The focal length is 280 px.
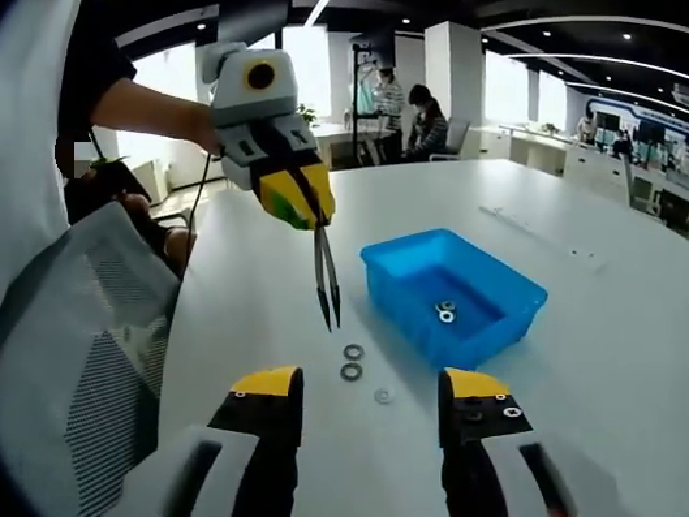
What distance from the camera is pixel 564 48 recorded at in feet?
8.18

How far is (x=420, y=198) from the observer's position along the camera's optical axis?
58.9cm

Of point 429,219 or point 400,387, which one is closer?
point 400,387

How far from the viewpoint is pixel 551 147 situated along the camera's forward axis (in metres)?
2.13

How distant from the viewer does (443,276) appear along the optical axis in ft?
1.07

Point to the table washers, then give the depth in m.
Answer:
(354, 350), 0.242 m

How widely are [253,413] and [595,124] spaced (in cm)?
568.2

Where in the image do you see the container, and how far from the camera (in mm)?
(404,300), 233 mm

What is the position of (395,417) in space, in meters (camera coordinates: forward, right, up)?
(0.179, 0.035, -0.119)

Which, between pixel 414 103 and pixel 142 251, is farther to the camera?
pixel 414 103

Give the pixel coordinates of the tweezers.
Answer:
(326,272)

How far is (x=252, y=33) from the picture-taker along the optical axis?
0.70 meters

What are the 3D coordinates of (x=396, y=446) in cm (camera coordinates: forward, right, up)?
(15.8, 3.2, -13.2)

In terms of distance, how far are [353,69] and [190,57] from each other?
3.18 metres

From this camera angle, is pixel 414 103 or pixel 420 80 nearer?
pixel 414 103

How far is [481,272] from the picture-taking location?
0.916 ft

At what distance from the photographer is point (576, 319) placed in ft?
0.74

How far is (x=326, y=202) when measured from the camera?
0.564 ft

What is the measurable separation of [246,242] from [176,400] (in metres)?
0.30

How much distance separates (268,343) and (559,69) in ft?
22.77
